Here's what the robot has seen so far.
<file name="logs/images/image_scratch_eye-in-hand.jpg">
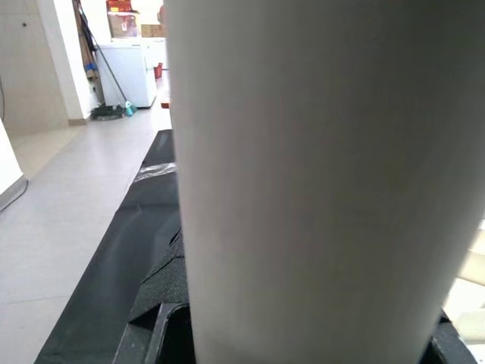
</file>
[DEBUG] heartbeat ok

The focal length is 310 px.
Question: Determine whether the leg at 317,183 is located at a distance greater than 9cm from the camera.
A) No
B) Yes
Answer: A) No

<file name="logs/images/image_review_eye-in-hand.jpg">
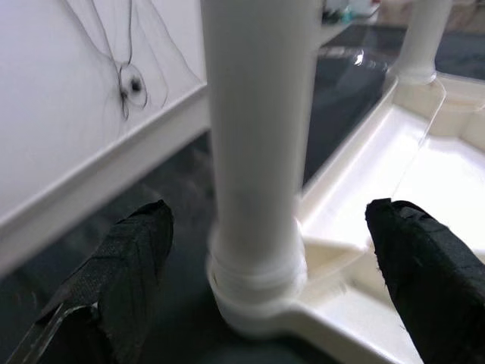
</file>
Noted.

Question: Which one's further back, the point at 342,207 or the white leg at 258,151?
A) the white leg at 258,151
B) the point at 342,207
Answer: B) the point at 342,207

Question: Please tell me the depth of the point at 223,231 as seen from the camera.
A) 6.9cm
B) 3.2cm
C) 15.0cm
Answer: C) 15.0cm

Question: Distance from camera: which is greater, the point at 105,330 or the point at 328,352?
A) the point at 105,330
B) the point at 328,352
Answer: B) the point at 328,352

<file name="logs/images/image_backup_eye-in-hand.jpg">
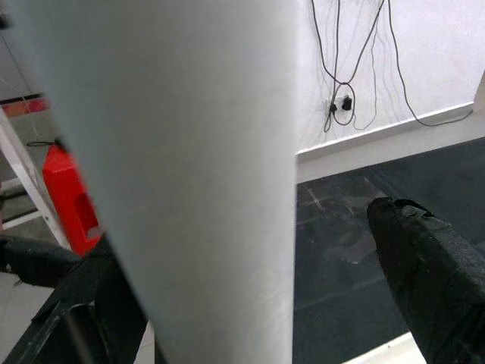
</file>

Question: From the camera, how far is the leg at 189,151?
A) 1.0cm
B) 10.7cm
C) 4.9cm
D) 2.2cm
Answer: C) 4.9cm

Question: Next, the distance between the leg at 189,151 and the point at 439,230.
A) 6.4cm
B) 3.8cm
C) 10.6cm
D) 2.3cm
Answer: A) 6.4cm

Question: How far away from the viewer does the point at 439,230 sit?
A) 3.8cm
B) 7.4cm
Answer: B) 7.4cm

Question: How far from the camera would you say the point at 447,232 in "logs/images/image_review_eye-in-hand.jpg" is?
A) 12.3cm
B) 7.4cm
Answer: B) 7.4cm

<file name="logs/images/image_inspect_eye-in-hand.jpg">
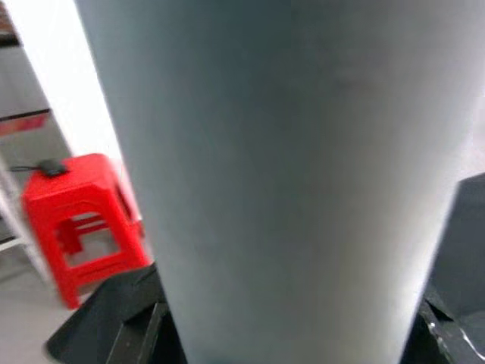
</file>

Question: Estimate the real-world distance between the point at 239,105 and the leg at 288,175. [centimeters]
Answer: 1.2cm

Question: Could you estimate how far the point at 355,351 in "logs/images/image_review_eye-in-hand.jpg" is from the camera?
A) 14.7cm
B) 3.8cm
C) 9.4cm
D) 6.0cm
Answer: A) 14.7cm

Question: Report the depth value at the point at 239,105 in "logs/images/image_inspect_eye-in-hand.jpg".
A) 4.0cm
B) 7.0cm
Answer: A) 4.0cm

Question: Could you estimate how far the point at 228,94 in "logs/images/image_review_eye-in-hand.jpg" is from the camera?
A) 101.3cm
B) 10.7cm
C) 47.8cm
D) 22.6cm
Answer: B) 10.7cm

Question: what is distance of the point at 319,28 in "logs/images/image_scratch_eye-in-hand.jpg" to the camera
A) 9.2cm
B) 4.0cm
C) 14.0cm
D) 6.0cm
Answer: B) 4.0cm

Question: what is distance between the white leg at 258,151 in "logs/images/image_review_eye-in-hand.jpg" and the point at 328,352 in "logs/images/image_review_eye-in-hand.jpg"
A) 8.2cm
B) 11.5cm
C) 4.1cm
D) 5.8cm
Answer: B) 11.5cm

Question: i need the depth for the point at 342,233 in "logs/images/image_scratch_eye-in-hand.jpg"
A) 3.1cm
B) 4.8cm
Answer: B) 4.8cm

